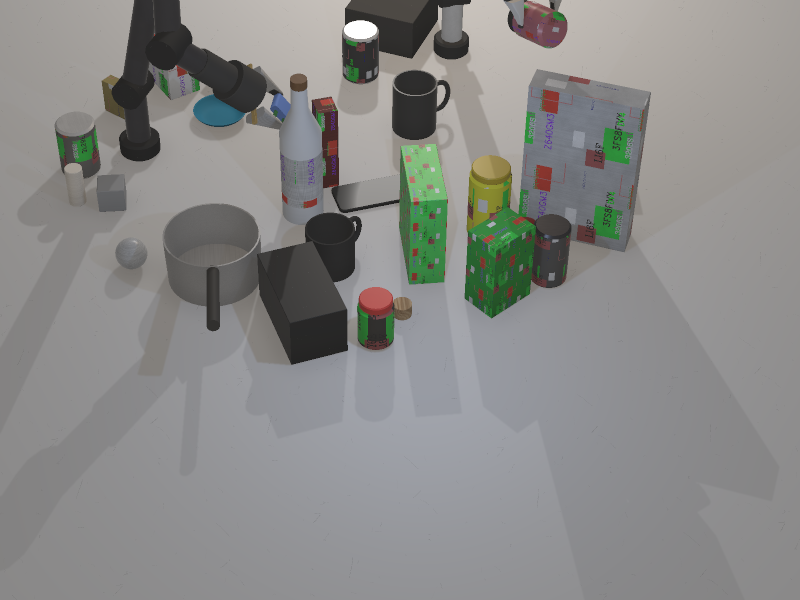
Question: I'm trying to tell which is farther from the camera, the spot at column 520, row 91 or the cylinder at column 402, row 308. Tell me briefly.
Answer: That's the spot at column 520, row 91.

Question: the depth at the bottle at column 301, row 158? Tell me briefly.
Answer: 2.95 m from the camera.

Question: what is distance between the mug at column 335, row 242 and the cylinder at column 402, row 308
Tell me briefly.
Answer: That's roughly 0.21 m.

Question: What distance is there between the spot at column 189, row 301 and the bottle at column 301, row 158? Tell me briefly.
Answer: About 0.32 m, straight-line.

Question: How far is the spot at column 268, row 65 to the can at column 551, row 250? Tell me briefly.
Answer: Roughly 0.86 m.

